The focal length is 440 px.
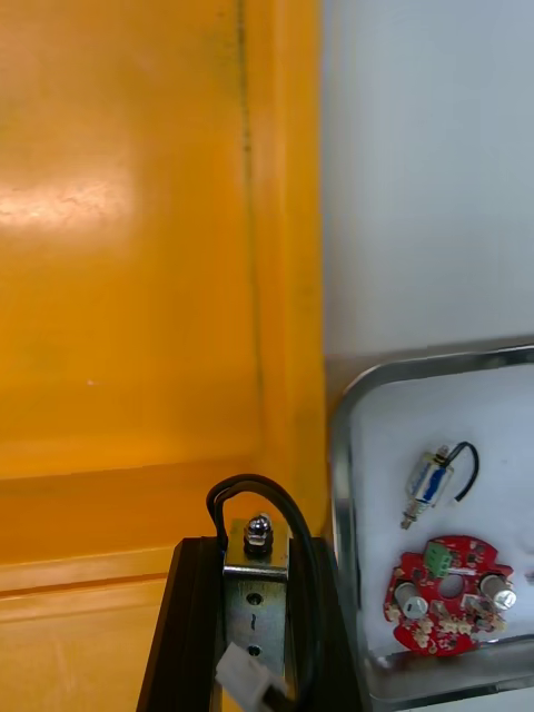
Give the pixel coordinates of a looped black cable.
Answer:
(259,478)

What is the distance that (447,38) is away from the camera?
0.217 meters

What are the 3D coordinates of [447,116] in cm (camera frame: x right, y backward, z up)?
(10.0, -22.6, 12.0)

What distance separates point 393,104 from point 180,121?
0.109 meters

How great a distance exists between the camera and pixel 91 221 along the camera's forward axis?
22.1cm

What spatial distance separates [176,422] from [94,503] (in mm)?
61

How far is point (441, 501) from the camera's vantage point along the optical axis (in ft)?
0.941

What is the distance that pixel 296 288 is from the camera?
176 mm

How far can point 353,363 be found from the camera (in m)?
0.258

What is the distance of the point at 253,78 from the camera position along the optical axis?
8.21 inches

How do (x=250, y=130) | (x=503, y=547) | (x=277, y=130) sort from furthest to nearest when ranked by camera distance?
(x=503, y=547) → (x=250, y=130) → (x=277, y=130)

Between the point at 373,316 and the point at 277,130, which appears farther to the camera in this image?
the point at 373,316

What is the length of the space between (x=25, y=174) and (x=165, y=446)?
0.162 m

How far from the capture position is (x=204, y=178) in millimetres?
221

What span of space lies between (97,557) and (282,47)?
0.733 feet

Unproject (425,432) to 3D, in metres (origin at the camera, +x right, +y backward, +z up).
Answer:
(0.106, -0.272, -0.054)

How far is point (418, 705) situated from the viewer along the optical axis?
11.89 inches

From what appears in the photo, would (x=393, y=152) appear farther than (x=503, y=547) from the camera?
No
